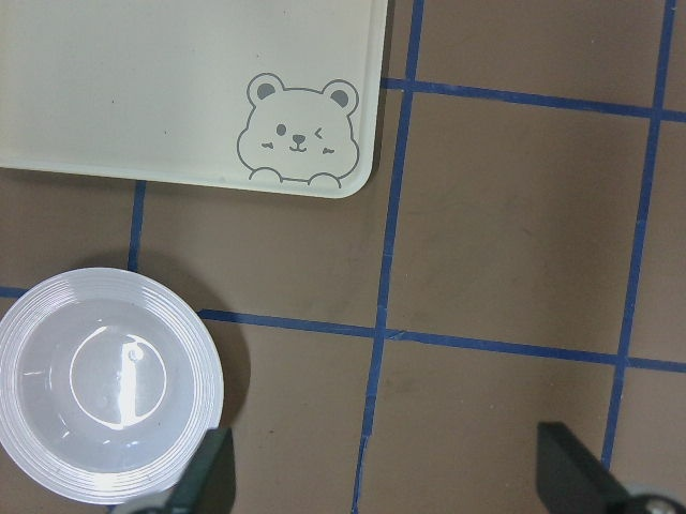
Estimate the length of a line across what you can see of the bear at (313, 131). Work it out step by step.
Physical span ~ 10.3 cm
Opposite edges: (246, 125), (354, 135)
Span in the image = sqrt((354 - 246)**2 + (135 - 125)**2) = 108 px
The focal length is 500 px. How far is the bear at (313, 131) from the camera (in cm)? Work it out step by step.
Depth = focal length * physical span / span in the image = 500 * 10.3 / 108 = 47.7 cm
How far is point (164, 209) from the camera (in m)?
0.481
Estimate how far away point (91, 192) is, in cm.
48.1
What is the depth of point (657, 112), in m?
0.473
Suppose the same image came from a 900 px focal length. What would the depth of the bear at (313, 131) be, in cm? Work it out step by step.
Depth = focal length * physical span / span in the image = 900 * 10.3 / 108 = 85.8 cm
